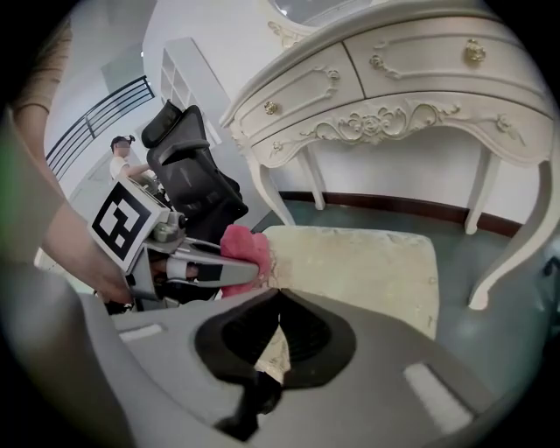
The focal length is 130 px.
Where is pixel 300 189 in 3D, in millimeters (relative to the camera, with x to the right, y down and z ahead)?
(173, -291, 1115)

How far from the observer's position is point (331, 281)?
0.16 metres

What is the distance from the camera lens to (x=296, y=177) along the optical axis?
1.05m

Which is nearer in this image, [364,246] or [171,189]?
[364,246]

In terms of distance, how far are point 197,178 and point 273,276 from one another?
0.76 metres

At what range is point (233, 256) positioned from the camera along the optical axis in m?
0.16

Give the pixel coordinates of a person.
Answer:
(120, 157)

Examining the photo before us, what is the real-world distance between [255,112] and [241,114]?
0.06m

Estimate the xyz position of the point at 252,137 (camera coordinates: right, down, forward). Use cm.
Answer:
(-9.1, -27.5, 37.7)

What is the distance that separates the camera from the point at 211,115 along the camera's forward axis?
79.2 centimetres

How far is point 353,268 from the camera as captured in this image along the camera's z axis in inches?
6.29

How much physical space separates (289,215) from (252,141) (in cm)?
41.6

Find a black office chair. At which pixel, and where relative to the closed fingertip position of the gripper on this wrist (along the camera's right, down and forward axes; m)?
(189, 174), offset (-0.543, -0.346, 0.571)

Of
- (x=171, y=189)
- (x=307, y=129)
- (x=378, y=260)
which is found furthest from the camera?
(x=171, y=189)

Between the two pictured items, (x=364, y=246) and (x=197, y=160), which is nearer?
(x=364, y=246)

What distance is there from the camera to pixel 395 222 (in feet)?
1.98

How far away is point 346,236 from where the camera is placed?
0.663 feet

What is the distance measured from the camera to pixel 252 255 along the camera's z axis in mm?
169

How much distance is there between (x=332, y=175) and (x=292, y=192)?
1.557ft
